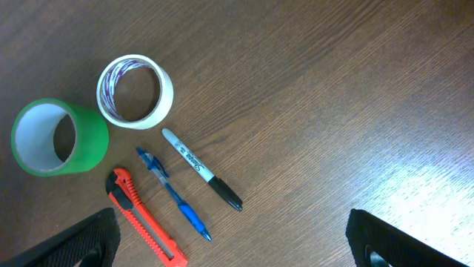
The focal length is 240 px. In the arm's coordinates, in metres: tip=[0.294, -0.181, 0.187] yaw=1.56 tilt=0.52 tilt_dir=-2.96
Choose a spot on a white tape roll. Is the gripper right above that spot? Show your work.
White tape roll: at (127, 62)
Where the gripper would land: (253, 175)
Offset right in the image ≈ -0.157 m
Offset up in the image ≈ 0.139 m
Image right, in the arm's axes = (cos(yaw), sin(yaw)) = (cos(1.56), sin(1.56)) = (0.011, 1.000)
Image up, in the arm's axes = (-sin(yaw), cos(yaw)) = (-1.000, 0.011)
Move = offset right × image right + offset up × image up = -0.157 × (0.011, 1.000) + 0.139 × (-1.000, 0.011) = (-0.141, -0.155) m
Target = tip + move = (0.294, -0.181) + (-0.141, -0.155) = (0.153, -0.336) m
Distance to move = √((-0.141)² + (-0.155)²) = 0.210 m
Lined up (within 0.02 m)? 0.210 ≥ 0.02, so no
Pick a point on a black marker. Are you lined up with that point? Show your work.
Black marker: at (216, 182)
Where the gripper would land: (253, 175)
Offset right in the image ≈ -0.044 m
Offset up in the image ≈ -0.008 m
Image right, in the arm's axes = (cos(yaw), sin(yaw)) = (cos(1.56), sin(1.56)) = (0.011, 1.000)
Image up, in the arm's axes = (-sin(yaw), cos(yaw)) = (-1.000, 0.011)
Move = offset right × image right + offset up × image up = -0.044 × (0.011, 1.000) + (-0.008) × (-1.000, 0.011) = (0.008, -0.044) m
Target = tip + move = (0.294, -0.181) + (0.008, -0.044) = (0.302, -0.225) m
Distance to move = √(0.008² + (-0.044)²) = 0.045 m
Lined up (within 0.02 m)? 0.045 ≥ 0.02, so no
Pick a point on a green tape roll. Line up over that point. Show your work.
Green tape roll: at (41, 114)
Where the gripper would land: (253, 175)
Offset right in the image ≈ -0.257 m
Offset up in the image ≈ 0.072 m
Image right, in the arm's axes = (cos(yaw), sin(yaw)) = (cos(1.56), sin(1.56)) = (0.011, 1.000)
Image up, in the arm's axes = (-sin(yaw), cos(yaw)) = (-1.000, 0.011)
Move = offset right × image right + offset up × image up = -0.257 × (0.011, 1.000) + 0.072 × (-1.000, 0.011) = (-0.075, -0.256) m
Target = tip + move = (0.294, -0.181) + (-0.075, -0.256) = (0.219, -0.437) m
Distance to move = √((-0.075)² + (-0.256)²) = 0.267 m
Lined up already (within 0.02 m)? 0.267 ≥ 0.02, so no
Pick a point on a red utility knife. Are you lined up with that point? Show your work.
Red utility knife: at (121, 190)
Where the gripper would land: (253, 175)
Offset right in the image ≈ -0.164 m
Offset up in the image ≈ -0.020 m
Image right, in the arm's axes = (cos(yaw), sin(yaw)) = (cos(1.56), sin(1.56)) = (0.011, 1.000)
Image up, in the arm's axes = (-sin(yaw), cos(yaw)) = (-1.000, 0.011)
Move = offset right × image right + offset up × image up = -0.164 × (0.011, 1.000) + (-0.020) × (-1.000, 0.011) = (0.018, -0.164) m
Target = tip + move = (0.294, -0.181) + (0.018, -0.164) = (0.312, -0.345) m
Distance to move = √(0.018² + (-0.164)²) = 0.165 m
Lined up (within 0.02 m)? 0.165 ≥ 0.02, so no
